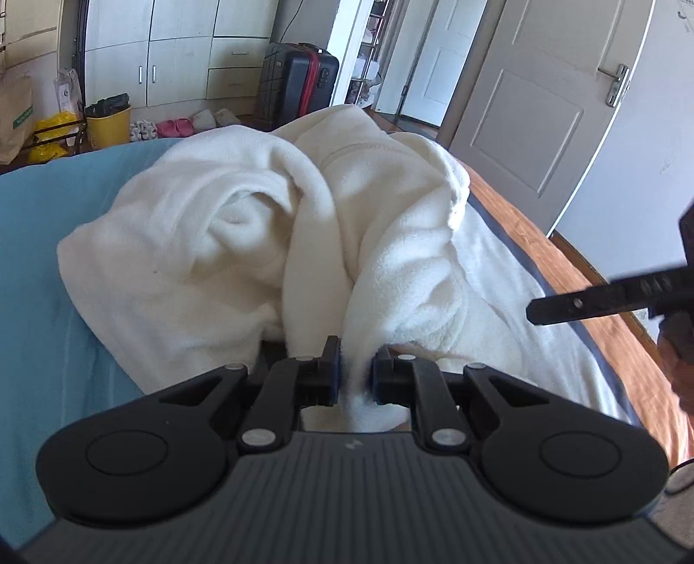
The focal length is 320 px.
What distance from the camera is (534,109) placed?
47.66 inches

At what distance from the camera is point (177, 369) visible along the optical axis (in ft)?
0.503

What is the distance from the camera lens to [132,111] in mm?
1240

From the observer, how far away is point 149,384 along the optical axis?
154 millimetres

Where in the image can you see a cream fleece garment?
(260, 243)

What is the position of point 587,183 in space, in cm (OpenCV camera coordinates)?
(105.9, -40.6, 113.9)

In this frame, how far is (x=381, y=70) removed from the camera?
2.220 m

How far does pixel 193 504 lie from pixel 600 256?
1.623 meters

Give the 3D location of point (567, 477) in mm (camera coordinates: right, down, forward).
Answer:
(40, 38, 41)

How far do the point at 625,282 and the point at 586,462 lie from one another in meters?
0.198

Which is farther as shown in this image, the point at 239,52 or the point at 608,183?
the point at 239,52

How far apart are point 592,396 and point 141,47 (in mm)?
1919

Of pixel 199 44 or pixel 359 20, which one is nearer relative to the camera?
pixel 359 20

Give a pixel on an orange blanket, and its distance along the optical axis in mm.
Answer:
(542, 243), 399 mm

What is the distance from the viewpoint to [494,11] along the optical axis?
121.2cm

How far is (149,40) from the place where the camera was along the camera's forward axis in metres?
1.039

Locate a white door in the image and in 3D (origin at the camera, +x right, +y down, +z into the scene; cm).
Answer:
[542, 109], at (88.5, -76.1, 117.2)

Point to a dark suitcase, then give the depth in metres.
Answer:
(299,87), 0.985 metres

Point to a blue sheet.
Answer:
(44, 260)

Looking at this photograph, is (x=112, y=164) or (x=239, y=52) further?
(x=239, y=52)

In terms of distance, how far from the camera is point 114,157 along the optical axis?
343 millimetres

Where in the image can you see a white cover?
(419, 282)

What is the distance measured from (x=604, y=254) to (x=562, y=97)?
73.3 centimetres
